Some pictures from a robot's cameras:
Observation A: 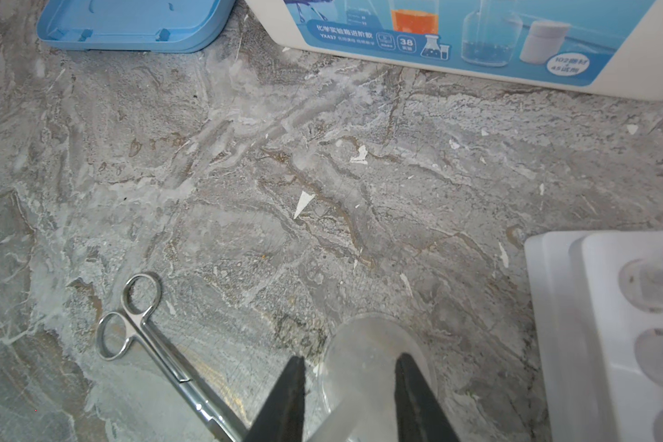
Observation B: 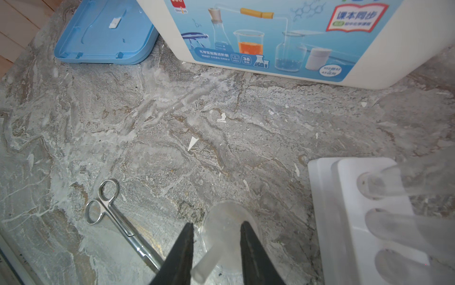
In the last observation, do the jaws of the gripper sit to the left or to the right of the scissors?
right

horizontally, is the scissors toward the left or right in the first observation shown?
left

